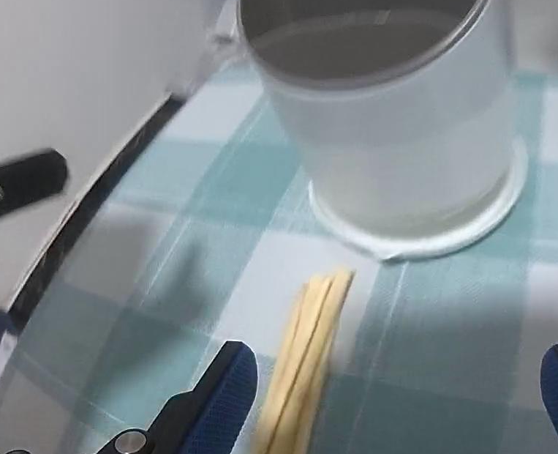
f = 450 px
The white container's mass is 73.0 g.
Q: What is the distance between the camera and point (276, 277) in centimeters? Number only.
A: 23.5
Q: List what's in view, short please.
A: White cup-like container, thin pale sticks, checked cloth, dark gripper parts.
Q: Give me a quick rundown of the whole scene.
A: A white, open-topped container with a wide round base stands on a teal and white checked cloth. A small bundle of thin, pale sticks lies in front of it, near the dark gripper tips at the bottom and right edges. A pale wall-like surface and a dark strip run along the left side.
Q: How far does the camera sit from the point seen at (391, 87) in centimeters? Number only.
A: 13.6
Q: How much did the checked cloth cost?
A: Can't tell from the photo.
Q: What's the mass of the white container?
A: The white container's mass is 73.0 g.
